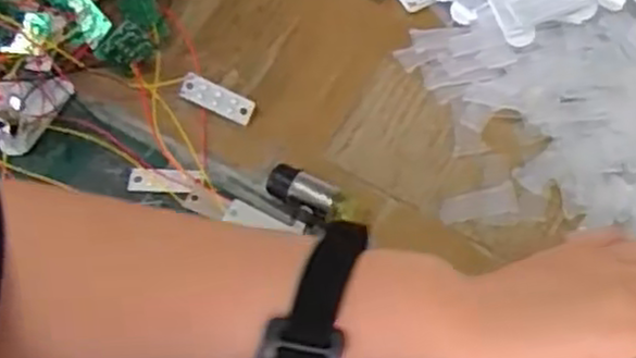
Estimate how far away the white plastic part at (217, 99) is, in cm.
49.8
